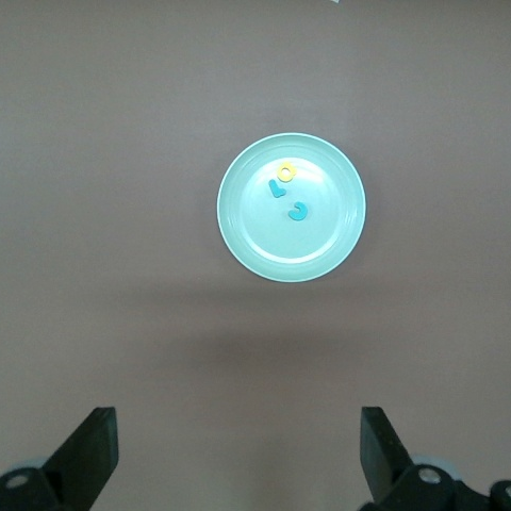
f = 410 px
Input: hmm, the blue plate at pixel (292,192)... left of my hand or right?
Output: Right.
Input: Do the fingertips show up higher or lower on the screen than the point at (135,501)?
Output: Higher.
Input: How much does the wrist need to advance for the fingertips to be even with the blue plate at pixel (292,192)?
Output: 40.9 cm.
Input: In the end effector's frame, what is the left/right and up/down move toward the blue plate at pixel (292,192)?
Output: 4.5 cm right, 11.9 cm up.
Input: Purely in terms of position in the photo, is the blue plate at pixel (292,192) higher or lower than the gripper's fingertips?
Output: Higher.
